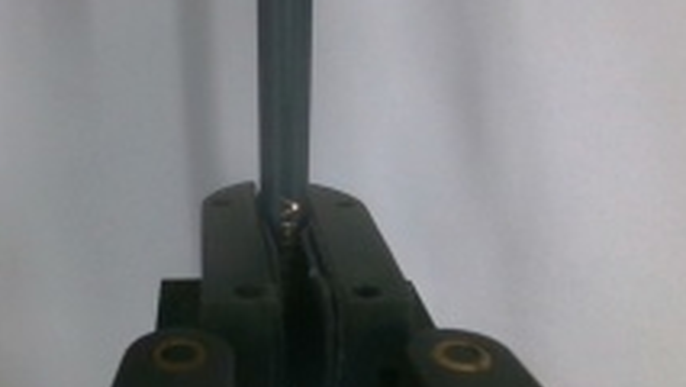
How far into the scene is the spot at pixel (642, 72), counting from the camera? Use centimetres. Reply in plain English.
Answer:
Close to 17.3 centimeters.
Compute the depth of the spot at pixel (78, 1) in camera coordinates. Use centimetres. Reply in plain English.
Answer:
The depth is 17.0 centimeters.
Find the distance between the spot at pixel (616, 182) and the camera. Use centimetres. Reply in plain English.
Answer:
I'd say 16.7 centimeters.
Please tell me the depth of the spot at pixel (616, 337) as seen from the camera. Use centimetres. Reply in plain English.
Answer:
About 15.9 centimeters from the camera.
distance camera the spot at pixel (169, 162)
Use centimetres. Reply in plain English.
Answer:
About 16.2 centimeters from the camera.
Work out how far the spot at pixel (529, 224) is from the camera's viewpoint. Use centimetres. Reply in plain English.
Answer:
That's 16.4 centimeters.
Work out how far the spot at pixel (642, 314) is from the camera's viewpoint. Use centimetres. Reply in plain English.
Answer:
It's roughly 16.0 centimeters from the lens.
